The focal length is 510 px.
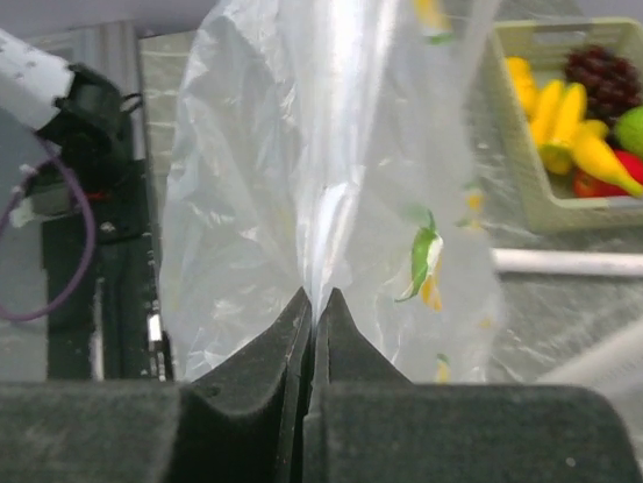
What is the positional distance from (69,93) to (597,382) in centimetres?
53.2

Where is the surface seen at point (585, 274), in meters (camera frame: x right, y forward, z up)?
(0.303, 0.566, -0.037)

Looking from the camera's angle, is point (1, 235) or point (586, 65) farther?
point (586, 65)

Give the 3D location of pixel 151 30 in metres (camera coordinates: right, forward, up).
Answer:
(-0.273, 0.814, 0.339)

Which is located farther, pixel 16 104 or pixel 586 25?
pixel 586 25

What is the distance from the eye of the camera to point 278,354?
0.307 ft

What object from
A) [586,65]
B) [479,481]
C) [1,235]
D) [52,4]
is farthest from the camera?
[52,4]

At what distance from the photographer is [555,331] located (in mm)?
549

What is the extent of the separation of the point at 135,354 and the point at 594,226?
0.550 meters

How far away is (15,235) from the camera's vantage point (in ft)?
2.001

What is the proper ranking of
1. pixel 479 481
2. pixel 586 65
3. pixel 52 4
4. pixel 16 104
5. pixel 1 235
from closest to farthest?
pixel 479 481, pixel 16 104, pixel 1 235, pixel 586 65, pixel 52 4

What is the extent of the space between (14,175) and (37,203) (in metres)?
0.066

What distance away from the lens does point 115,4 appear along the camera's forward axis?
2.509 ft

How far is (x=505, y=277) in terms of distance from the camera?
58.0cm

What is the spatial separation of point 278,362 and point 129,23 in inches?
33.03

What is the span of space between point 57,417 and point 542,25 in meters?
0.771

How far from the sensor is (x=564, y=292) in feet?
1.872

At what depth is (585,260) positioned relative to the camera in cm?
56.0

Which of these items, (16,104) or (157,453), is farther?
(16,104)

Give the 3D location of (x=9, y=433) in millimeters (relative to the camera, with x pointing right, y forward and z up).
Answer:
(-20, 32, -12)

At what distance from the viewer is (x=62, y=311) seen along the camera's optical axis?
0.562 m

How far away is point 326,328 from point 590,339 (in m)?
0.534

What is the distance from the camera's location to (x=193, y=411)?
0.037 meters
